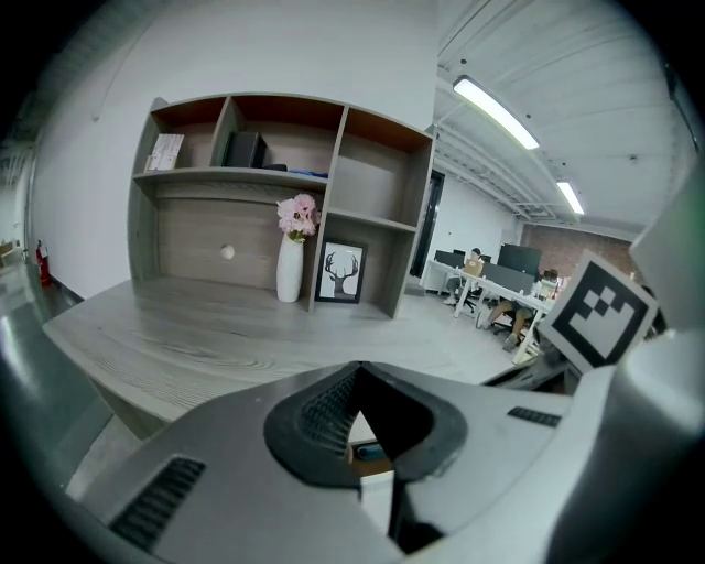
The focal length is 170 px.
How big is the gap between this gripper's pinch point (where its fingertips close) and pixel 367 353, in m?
0.238

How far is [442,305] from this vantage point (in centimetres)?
296.1

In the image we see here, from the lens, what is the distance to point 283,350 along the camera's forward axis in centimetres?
28.2

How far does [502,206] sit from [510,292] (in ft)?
10.833

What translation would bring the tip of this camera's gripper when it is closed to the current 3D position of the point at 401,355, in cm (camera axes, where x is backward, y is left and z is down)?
(-22.6, -9.2, 10.7)

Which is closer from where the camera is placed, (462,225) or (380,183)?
(380,183)

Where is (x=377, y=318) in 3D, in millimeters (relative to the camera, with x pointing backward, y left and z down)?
(-484, -66, 112)

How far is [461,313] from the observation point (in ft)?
9.092

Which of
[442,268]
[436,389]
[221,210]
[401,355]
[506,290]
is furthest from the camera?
[442,268]

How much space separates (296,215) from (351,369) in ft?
1.298

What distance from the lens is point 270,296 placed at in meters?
0.475

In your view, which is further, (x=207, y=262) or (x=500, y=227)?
(x=500, y=227)

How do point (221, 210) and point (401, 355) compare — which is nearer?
point (401, 355)

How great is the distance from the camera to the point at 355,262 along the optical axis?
1.768 ft

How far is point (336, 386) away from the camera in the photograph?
3.04 inches

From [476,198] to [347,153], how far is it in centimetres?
419.3

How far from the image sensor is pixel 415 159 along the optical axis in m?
0.441

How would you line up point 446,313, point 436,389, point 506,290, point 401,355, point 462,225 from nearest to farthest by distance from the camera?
point 436,389 < point 401,355 < point 506,290 < point 446,313 < point 462,225

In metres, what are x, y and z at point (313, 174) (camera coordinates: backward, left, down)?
(-0.378, 0.107, -0.275)

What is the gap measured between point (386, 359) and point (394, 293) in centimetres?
23.6

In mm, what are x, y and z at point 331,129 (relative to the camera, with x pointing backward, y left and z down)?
(-406, 75, -471)

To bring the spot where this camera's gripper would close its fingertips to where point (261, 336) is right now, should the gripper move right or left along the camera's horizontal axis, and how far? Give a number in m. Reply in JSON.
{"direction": "left", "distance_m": 0.197}

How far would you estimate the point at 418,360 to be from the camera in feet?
1.064

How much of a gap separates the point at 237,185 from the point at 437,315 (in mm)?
2775

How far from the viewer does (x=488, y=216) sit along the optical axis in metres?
3.275

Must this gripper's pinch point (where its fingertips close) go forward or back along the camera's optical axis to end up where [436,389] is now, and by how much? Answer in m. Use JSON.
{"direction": "back", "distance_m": 0.041}

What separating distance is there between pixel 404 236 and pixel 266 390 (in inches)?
19.59
